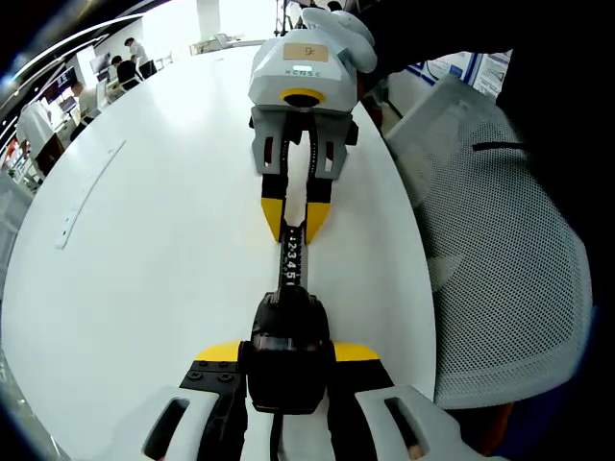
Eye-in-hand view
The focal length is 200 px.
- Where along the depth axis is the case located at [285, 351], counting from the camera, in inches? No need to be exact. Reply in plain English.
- 3in, roughly.
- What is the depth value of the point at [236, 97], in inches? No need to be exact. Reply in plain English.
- That's 15in.
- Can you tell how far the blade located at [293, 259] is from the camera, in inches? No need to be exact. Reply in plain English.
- The blade located at [293, 259] sits about 7in away.
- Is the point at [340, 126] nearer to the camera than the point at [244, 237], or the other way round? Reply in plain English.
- The point at [340, 126] sits closer.
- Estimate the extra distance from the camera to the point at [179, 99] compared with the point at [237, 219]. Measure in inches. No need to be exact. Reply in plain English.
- The point at [179, 99] is farther by 8in.
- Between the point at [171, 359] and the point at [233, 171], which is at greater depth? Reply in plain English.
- It's the point at [233, 171].
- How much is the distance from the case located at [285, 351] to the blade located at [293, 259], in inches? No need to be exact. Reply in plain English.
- ~4in
